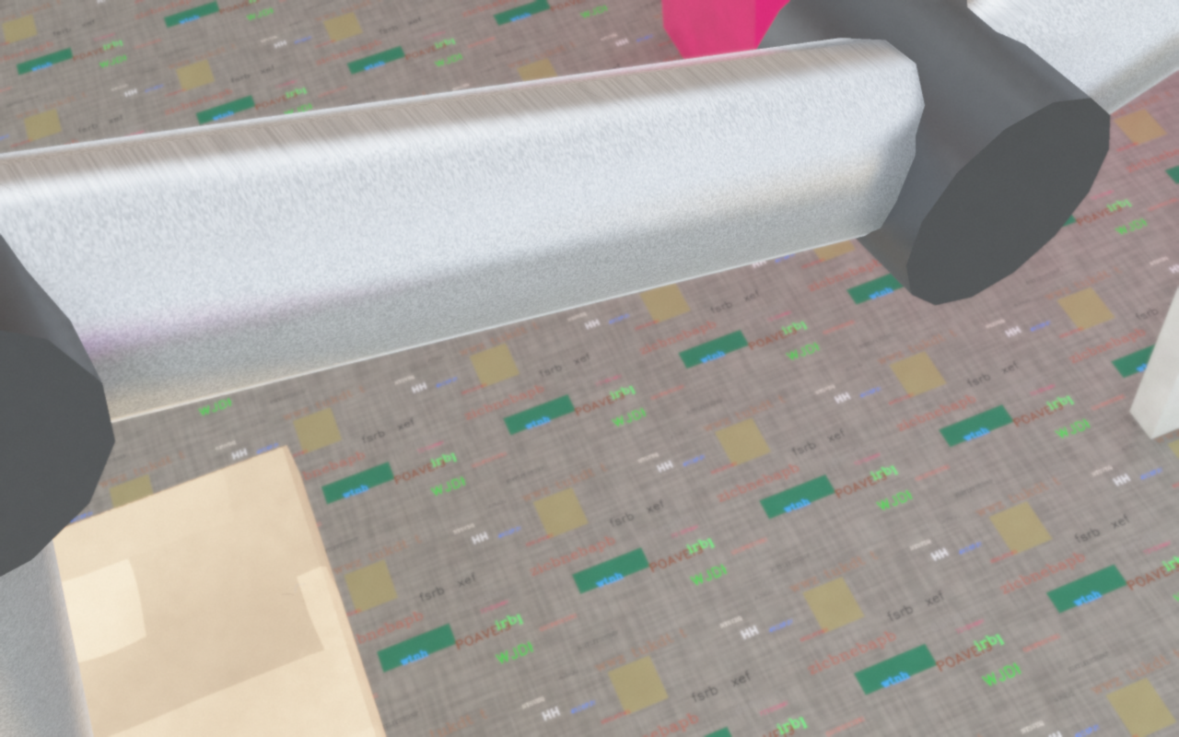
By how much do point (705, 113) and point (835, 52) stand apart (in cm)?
4.3

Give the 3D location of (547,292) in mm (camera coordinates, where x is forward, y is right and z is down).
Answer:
(250, -7, -13)

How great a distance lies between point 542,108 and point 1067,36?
12.3 cm

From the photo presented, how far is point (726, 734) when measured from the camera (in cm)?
132.7

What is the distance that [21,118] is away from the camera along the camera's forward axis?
6.178 ft

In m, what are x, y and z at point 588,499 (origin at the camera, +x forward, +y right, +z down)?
(1.482, -0.001, 0.133)

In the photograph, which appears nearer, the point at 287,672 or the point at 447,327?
the point at 447,327

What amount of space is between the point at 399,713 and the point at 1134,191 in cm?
99.7

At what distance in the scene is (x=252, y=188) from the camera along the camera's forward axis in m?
0.214

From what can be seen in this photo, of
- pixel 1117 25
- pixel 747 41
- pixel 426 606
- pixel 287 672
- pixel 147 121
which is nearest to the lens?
pixel 1117 25

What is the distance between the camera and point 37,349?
18.1 centimetres

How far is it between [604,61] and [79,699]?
5.403 feet

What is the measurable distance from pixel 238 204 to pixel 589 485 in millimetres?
1288

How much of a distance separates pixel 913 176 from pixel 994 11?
4.4cm

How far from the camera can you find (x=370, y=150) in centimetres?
22.7

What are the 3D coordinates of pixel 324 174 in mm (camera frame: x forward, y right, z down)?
(221, -40, -29)

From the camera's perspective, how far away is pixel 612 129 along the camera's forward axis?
25.1cm

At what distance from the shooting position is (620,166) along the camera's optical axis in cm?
24.9

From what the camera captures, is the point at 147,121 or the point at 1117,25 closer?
the point at 1117,25

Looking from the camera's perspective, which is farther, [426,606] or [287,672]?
[426,606]

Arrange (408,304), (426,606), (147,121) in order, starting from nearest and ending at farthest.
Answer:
(408,304) → (426,606) → (147,121)

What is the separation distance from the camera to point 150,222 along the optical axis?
0.671ft

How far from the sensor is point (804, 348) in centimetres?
156.8
